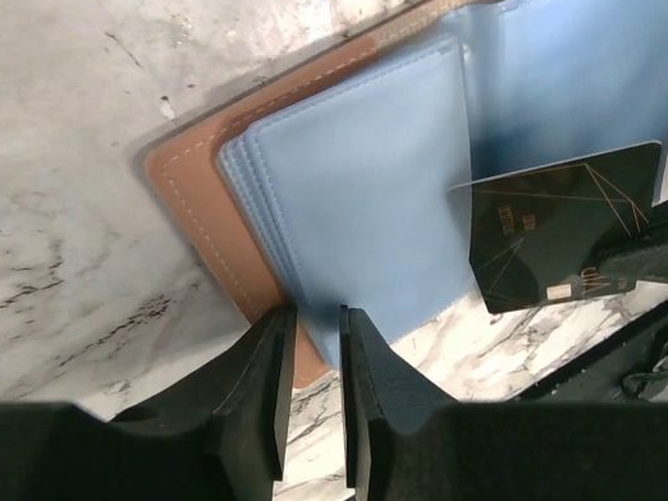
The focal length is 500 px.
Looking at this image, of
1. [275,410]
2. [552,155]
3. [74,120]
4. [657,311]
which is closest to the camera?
[74,120]

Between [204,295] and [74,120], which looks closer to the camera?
[74,120]

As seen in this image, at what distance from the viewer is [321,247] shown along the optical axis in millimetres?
133

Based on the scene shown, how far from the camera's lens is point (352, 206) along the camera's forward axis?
130 mm

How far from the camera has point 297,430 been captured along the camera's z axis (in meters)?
0.197

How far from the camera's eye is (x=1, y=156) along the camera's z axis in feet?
0.312

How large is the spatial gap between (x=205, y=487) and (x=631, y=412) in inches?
1.91

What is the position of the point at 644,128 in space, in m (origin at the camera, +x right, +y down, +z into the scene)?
(0.098, -0.038, 0.156)

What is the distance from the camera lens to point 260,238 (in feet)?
0.416

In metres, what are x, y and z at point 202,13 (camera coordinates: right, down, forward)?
(-0.026, -0.046, 0.098)

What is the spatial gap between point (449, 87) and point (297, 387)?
10.9cm

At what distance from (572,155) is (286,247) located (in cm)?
9.4

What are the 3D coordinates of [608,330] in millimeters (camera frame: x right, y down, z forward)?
(166, 48, 300)

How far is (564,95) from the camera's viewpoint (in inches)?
5.42

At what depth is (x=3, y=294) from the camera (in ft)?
0.360

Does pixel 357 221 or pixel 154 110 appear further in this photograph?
pixel 357 221

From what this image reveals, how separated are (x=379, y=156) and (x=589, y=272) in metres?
0.096

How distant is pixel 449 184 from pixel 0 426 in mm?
125

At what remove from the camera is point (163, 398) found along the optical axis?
8.2cm

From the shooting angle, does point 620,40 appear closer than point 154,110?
No

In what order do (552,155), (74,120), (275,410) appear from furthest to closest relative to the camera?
(552,155) > (275,410) > (74,120)

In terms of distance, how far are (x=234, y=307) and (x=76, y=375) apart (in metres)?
0.045

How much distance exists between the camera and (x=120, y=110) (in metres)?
0.101
